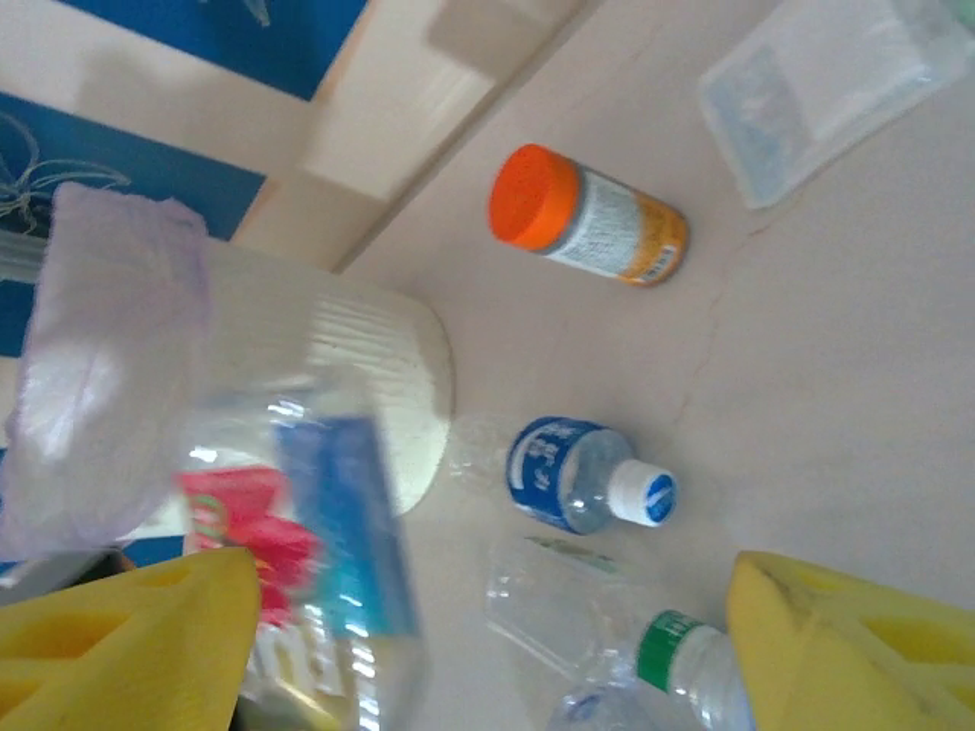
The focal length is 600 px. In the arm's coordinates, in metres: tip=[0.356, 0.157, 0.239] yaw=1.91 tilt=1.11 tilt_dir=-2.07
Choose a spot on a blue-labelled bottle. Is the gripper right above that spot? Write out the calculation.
Blue-labelled bottle: at (573, 471)
Where the gripper would land: (972, 552)
Offset right in the image ≈ -0.153 m
Offset up in the image ≈ 0.037 m
Image right, in the arm's axes = (cos(yaw), sin(yaw)) = (cos(1.91), sin(1.91)) = (-0.333, 0.943)
Image up, in the arm's axes = (-sin(yaw), cos(yaw)) = (-0.943, -0.333)
Move = offset right × image right + offset up × image up = -0.153 × (-0.333, 0.943) + 0.037 × (-0.943, -0.333) = (0.016, -0.157) m
Goal = tip + move = (0.356, 0.157) + (0.016, -0.157) = (0.372, 0.000) m
Length of the move = √(0.016² + (-0.157)²) = 0.158 m
Lined up (within 0.02 m)? 0.158 ≥ 0.02, so no
